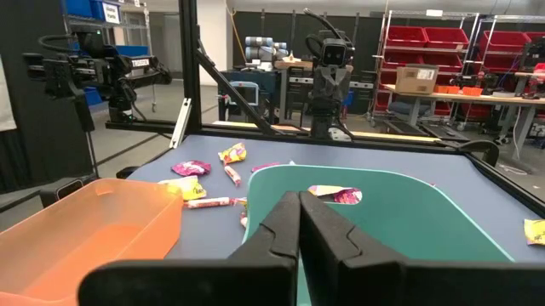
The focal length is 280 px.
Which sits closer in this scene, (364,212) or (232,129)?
(364,212)

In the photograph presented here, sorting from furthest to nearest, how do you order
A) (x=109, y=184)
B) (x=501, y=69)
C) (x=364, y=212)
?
(x=501, y=69), (x=109, y=184), (x=364, y=212)

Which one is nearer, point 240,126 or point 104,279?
point 104,279

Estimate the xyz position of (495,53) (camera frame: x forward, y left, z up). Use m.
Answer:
(3.921, -3.152, 1.443)

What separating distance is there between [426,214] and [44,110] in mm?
2590

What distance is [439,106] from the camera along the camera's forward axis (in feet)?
12.59

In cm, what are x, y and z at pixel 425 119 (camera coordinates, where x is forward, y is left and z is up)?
(368.9, -201.2, 46.8)

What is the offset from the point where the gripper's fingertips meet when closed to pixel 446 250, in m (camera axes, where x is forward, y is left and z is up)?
(0.127, -0.137, -0.065)

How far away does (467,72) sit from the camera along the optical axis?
4.05 metres

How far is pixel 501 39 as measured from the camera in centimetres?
387.5

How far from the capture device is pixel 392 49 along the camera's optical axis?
3.98 metres

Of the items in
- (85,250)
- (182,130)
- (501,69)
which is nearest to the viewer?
(85,250)

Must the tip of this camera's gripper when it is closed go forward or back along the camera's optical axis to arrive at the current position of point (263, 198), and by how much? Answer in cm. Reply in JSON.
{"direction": "forward", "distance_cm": 18.1}

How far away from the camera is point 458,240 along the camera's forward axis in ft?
0.73

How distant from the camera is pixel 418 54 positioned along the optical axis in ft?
13.05

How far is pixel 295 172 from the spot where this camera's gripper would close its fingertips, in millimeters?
193

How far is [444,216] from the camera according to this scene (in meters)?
0.24

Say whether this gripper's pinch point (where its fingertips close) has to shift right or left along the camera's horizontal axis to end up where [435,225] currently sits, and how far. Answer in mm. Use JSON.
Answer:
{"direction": "right", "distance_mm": 138}

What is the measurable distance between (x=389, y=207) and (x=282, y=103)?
2.55m

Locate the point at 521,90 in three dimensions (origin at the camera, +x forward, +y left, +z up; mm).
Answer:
(3449, -3104, 805)

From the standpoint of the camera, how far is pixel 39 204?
1.94 m

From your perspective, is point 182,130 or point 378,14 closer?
point 182,130

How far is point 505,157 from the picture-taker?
313.8cm

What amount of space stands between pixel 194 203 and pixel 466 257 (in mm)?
350

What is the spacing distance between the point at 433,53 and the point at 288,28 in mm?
2202

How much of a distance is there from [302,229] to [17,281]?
13.13 inches

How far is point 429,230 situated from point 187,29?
68.6 cm
